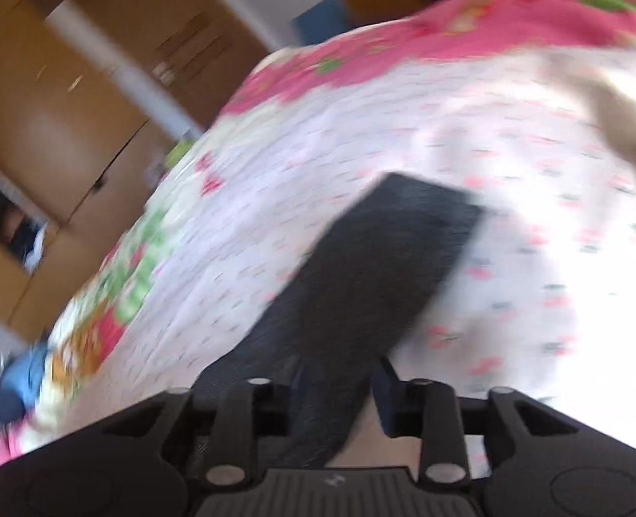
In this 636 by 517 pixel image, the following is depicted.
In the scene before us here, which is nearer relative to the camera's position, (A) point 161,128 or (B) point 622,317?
(B) point 622,317

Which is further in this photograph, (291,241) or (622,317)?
(291,241)

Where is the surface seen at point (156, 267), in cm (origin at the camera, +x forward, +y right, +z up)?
(63.9, -29.5, -1.3)

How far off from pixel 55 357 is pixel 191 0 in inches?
111.79

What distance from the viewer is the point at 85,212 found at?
196.7cm

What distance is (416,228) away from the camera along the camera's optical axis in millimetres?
232

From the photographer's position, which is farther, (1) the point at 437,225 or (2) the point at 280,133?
(2) the point at 280,133

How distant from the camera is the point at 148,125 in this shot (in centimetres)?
205.6

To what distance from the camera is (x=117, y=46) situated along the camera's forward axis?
7.209 ft

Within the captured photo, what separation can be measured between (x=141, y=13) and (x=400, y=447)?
318.8 centimetres

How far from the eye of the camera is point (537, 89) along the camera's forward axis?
0.264m

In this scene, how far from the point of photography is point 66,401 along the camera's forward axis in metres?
0.675

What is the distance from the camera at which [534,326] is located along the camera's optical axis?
152 mm

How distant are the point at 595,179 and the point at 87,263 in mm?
2481

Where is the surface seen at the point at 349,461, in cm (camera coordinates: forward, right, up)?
(16.8, 1.5, -10.2)

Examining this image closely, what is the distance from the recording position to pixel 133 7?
2145mm

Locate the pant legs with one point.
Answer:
(380, 261)

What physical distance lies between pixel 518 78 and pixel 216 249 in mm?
427
